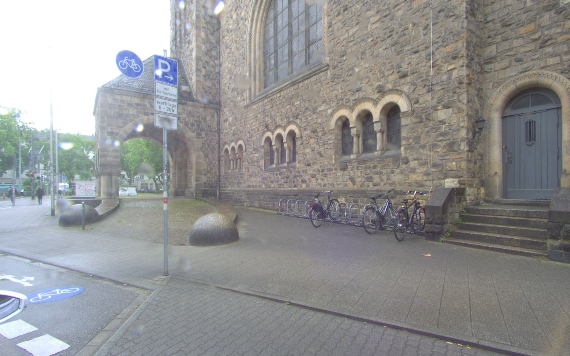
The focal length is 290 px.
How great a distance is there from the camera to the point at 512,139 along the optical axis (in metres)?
7.70

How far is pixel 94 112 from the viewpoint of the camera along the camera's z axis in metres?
21.5

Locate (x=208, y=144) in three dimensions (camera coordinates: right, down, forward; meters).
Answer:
(-5.30, -2.57, 20.01)

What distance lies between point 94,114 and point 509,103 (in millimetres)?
24987

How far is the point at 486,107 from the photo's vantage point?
26.0ft

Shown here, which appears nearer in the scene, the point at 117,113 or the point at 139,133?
the point at 117,113

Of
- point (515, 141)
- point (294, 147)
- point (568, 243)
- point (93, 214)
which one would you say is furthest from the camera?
point (294, 147)

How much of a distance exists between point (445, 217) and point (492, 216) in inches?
44.6

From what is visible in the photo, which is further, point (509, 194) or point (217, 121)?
point (217, 121)

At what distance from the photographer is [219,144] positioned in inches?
801

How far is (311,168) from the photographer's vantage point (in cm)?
1236

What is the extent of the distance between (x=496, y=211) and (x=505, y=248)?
1.23 metres

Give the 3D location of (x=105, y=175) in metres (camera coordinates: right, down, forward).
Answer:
(-10.28, -0.42, 16.68)

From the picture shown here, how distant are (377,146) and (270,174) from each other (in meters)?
6.60

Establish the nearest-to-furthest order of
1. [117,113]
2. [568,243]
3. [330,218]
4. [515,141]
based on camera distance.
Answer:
[568,243], [515,141], [330,218], [117,113]

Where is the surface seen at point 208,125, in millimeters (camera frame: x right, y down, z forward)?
(-5317, -3826, 20082)

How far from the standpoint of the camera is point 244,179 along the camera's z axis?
17.4m

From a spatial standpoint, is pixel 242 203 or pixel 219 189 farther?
pixel 219 189

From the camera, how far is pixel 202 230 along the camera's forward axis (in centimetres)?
720

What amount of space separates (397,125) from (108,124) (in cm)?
1566

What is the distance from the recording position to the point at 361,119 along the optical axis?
1050 centimetres

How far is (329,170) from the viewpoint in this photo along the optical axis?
448 inches

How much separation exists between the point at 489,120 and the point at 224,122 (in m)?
15.5
